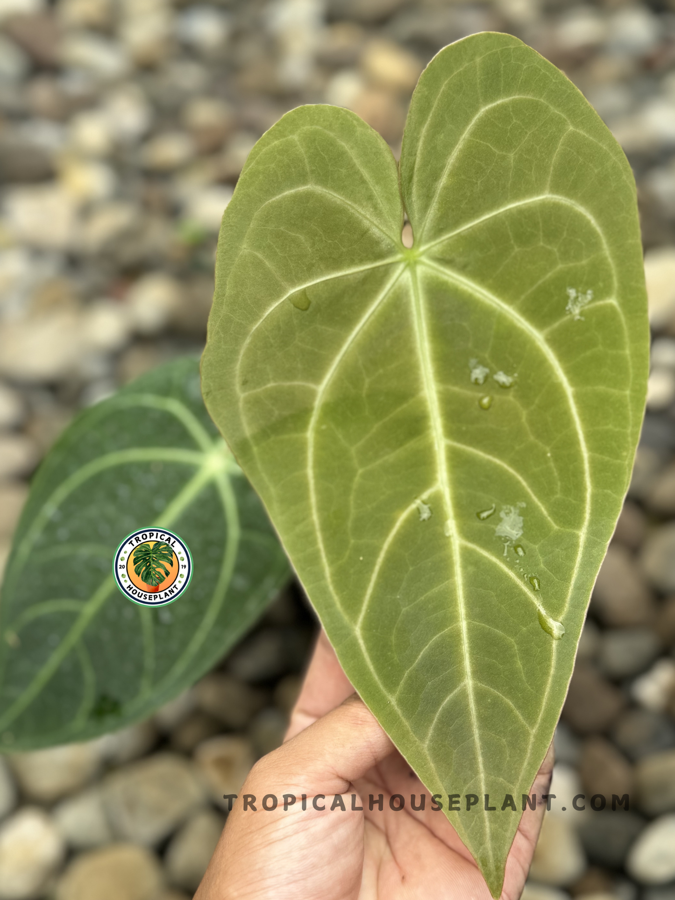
How far do you reckon the spot at 513,731 is from the spot at 466,59 (inches)? Leave out the unit.
=> 8.5
I'd like the distance from the camera to the spot at 466,59. Report lengths in inches. Leave out the unit.
=> 14.4
Between the spot at 520,709 and the pebble @ 152,797, what's closest to the camera?
=> spot at 520,709
So how far away from us is the spot at 372,265 in this picture (inches)? Leave out the unit.
=> 14.9
